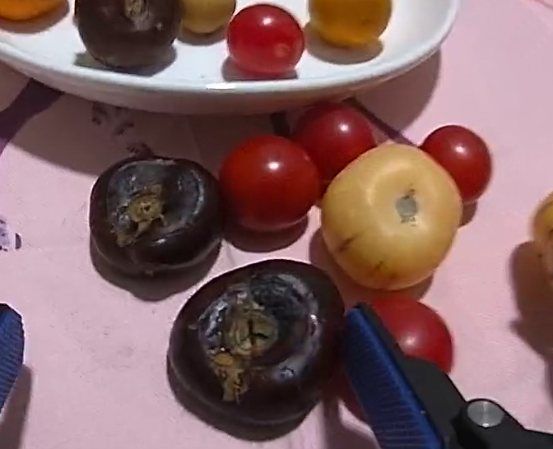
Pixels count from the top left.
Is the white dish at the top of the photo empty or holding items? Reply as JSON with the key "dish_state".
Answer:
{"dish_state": "holding items"}
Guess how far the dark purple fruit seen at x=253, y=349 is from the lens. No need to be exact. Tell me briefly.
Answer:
The z-distance from the camera to the dark purple fruit seen at x=253, y=349 is 12 cm.
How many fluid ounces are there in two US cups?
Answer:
Two US cups contain 16 US fluid ounces.
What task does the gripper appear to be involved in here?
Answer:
Picking up or sorting produce
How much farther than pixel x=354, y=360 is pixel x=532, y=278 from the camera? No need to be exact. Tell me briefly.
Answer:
The extra depth of pixel x=532, y=278 over pixel x=354, y=360 is 5 cm.
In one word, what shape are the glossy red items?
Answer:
Round
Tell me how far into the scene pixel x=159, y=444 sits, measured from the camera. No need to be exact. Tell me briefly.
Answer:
The z-distance from the camera to pixel x=159, y=444 is 12 cm.
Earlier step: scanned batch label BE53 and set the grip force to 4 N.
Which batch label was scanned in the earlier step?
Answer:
Batch label BE53
